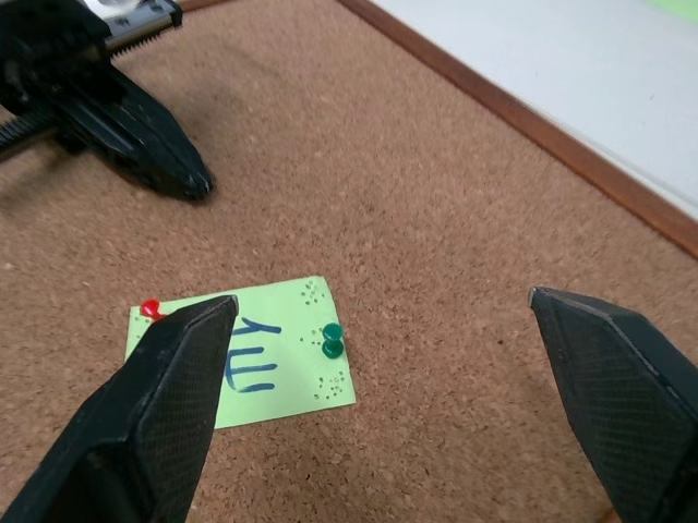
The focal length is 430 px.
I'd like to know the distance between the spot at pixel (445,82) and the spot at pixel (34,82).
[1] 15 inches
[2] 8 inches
[2] 8 inches
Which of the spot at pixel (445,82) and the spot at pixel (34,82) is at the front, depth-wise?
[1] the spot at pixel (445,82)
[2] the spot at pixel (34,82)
[2] the spot at pixel (34,82)
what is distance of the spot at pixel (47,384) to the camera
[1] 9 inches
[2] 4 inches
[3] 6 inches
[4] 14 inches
[3] 6 inches
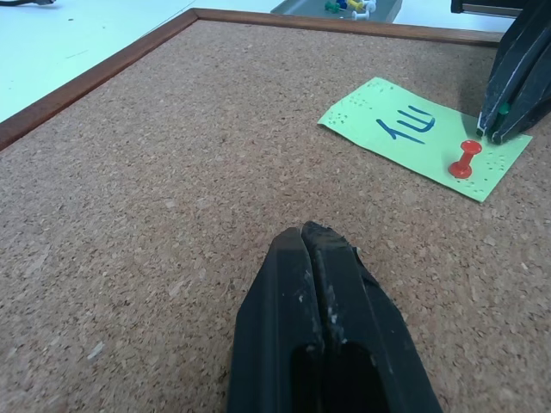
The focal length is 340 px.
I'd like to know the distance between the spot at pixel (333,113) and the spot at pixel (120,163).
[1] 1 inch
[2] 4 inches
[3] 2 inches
[2] 4 inches
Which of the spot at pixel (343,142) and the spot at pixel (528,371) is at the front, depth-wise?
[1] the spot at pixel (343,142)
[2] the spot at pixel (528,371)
[2] the spot at pixel (528,371)
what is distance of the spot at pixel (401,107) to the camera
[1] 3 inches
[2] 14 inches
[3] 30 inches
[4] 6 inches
[4] 6 inches
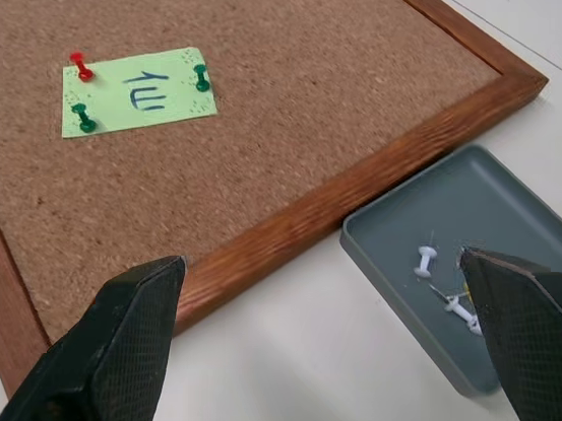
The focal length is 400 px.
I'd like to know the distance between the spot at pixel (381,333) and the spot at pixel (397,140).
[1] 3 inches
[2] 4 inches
[2] 4 inches
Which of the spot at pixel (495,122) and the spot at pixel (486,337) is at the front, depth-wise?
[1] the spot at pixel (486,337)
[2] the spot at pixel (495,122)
[1] the spot at pixel (486,337)
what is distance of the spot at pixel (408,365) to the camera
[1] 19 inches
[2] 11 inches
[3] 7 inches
[3] 7 inches
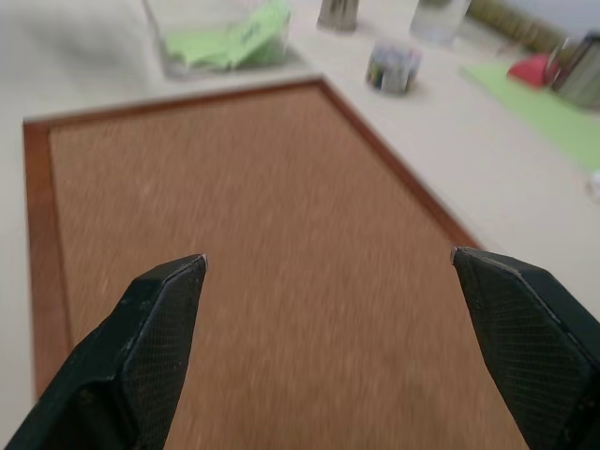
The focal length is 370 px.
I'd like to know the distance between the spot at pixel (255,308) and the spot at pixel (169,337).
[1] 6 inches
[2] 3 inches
[1] 6 inches
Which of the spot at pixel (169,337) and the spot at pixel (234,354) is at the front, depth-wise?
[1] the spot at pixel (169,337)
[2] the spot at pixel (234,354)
[1] the spot at pixel (169,337)
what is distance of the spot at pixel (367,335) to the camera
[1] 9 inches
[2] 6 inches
[1] 9 inches
